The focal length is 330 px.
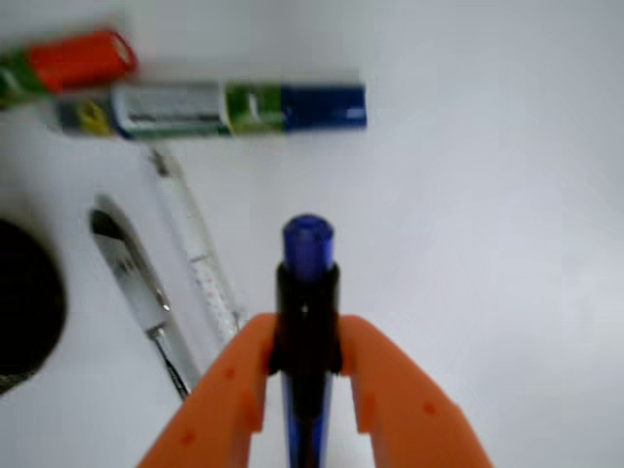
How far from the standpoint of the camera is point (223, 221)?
0.166m

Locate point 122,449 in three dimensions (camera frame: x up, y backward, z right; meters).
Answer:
(-0.116, -0.182, -0.110)

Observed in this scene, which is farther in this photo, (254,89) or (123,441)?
(123,441)

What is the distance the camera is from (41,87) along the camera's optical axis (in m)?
0.141

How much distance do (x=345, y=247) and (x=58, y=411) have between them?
0.606 ft

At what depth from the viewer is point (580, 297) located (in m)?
0.169

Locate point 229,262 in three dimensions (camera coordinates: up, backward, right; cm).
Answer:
(-1.2, -16.9, -4.8)

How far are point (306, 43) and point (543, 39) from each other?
0.354 feet

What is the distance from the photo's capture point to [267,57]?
0.504ft

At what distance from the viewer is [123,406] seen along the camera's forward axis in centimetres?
18.0

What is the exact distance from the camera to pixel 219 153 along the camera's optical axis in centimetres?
16.1

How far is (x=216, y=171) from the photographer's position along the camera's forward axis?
0.532 ft

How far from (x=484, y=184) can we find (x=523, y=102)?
1.60 inches

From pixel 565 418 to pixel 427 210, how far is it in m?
0.138

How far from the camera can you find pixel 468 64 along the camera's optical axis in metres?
0.153

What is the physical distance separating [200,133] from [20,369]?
0.151 metres

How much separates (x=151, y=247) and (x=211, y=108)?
0.077 m

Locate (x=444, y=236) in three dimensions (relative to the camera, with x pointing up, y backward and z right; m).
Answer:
(0.002, -0.166, 0.061)

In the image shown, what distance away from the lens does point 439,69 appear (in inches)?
6.05
